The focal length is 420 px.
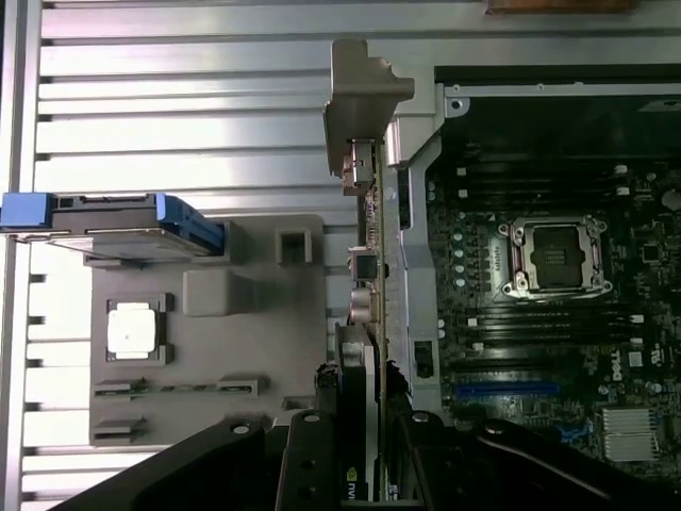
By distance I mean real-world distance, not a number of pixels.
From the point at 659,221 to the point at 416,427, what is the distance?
0.41 metres

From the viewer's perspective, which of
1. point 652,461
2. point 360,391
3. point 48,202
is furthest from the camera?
point 652,461

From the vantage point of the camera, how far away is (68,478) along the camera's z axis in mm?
383

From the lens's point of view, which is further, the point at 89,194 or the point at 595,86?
the point at 89,194

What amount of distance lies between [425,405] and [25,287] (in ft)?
1.28

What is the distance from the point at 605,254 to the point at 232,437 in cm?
40.0

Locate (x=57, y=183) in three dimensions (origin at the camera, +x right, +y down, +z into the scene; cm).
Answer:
(-27.9, -7.6, 41.0)

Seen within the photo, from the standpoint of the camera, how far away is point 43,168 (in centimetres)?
41.1

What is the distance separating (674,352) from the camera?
1.241 feet

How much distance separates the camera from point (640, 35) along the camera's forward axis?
0.43 meters

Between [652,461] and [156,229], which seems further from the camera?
[652,461]

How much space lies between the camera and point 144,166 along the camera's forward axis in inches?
16.26

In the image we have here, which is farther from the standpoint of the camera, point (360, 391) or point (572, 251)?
point (572, 251)

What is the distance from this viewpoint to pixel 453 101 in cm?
24.6

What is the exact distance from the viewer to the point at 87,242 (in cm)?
27.4

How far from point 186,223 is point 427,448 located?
0.740 ft

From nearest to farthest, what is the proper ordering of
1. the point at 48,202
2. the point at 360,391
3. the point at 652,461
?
the point at 360,391, the point at 48,202, the point at 652,461

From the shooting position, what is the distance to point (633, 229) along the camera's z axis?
389mm

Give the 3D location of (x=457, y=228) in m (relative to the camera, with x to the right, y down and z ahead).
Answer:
(0.108, -0.030, 0.386)

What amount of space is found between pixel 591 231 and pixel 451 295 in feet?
0.47

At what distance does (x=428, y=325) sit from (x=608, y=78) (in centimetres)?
18.3

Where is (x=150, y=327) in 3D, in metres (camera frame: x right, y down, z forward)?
(-0.169, 0.060, 0.374)

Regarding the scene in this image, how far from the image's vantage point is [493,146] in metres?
0.36
